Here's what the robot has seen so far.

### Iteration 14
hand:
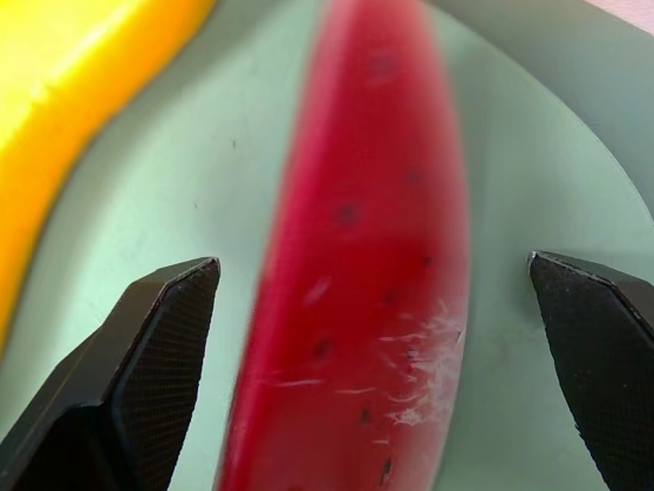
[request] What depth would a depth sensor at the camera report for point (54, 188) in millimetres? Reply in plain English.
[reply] 124 millimeters or so.

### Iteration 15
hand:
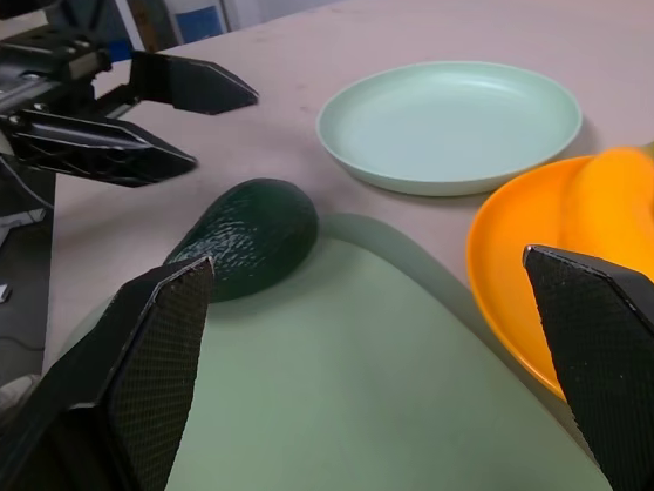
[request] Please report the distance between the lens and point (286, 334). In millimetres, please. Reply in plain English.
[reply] It's 242 millimeters away.
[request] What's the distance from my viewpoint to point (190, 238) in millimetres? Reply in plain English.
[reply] Its depth is about 241 millimeters.
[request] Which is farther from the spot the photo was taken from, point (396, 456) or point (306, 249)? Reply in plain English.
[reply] I'd go with point (306, 249).
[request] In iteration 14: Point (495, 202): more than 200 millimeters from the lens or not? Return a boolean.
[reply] false
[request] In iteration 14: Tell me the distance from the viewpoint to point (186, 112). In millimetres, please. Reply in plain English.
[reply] 124 millimeters.
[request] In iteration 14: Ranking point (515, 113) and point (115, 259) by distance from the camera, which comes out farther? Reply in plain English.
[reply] Looks like point (115, 259).
